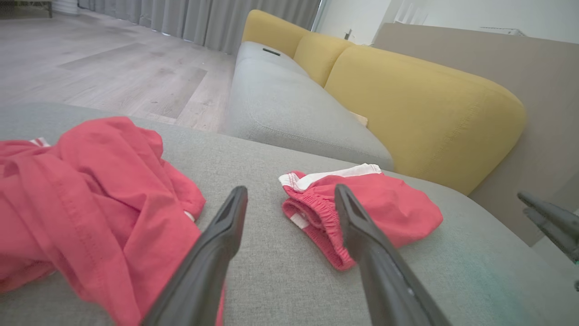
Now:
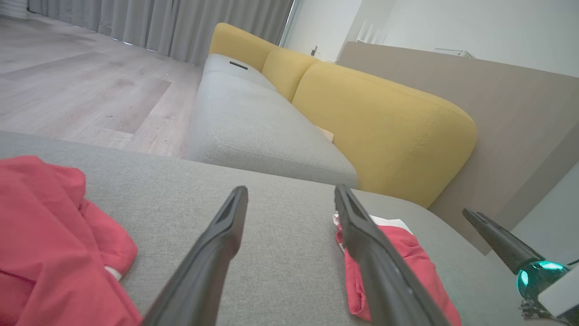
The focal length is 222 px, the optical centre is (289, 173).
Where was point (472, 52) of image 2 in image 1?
[525, 31]
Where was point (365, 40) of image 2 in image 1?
[404, 20]
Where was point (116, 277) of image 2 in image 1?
[192, 219]
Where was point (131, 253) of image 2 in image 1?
[201, 203]
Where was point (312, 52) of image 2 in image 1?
[346, 36]
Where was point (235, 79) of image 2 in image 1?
[270, 65]
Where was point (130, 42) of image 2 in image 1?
[168, 33]
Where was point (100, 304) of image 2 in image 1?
[187, 232]
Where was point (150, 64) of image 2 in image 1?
[187, 54]
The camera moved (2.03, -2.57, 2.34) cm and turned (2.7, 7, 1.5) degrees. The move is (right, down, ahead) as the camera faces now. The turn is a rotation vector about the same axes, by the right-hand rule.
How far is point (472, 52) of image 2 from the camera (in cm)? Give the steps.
Match in image 1: (525, 31)
Lens distortion: too large to triangulate
Depth by eye ≈ 110.9 cm
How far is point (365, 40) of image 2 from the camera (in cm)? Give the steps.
Match in image 1: (404, 20)
Lens distortion: small
With the camera's turn undone = (404, 20) rotated by (-2.7, -7, -1.5) degrees = (365, 40)
Parallax in x = 365 - 365 = 0 px, too small to triangulate
Depth by eye ≈ 171.7 cm
